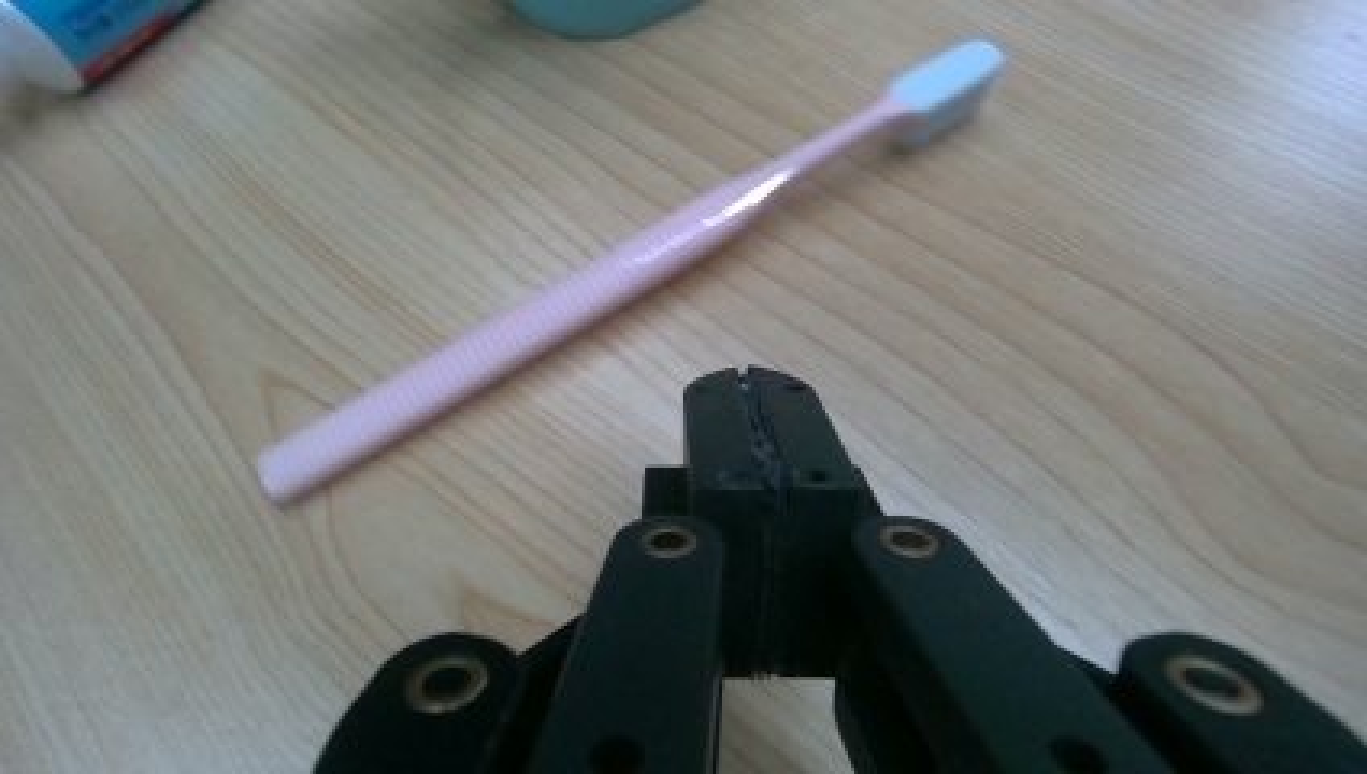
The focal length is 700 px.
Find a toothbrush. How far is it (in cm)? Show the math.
Location: (646, 266)
Opposite edges: (263, 481), (1005, 56)
Span in pixels = √((1005 − 263)² + (481 − 56)²) = 855 px
True span ≈ 19.1 cm
Depth = focal length × true span ÷ span in pixels = 700 × 19.1 ÷ 855 = 15.6 cm
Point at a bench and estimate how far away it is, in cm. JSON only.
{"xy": [1133, 324], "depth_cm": 14.5}
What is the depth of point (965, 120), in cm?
17.4
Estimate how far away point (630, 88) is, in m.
0.191
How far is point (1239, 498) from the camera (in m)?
0.127
